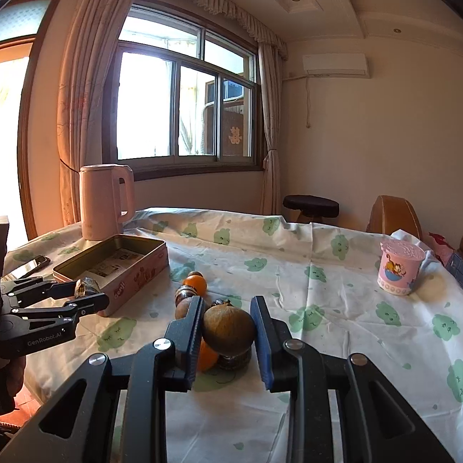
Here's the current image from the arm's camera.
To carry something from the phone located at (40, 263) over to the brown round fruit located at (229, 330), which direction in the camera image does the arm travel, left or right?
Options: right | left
right
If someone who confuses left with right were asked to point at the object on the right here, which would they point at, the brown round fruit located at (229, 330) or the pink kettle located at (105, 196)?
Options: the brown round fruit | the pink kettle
the pink kettle
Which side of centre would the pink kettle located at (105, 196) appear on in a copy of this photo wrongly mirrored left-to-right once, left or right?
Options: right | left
right
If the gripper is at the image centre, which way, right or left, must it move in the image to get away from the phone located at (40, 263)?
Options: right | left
right
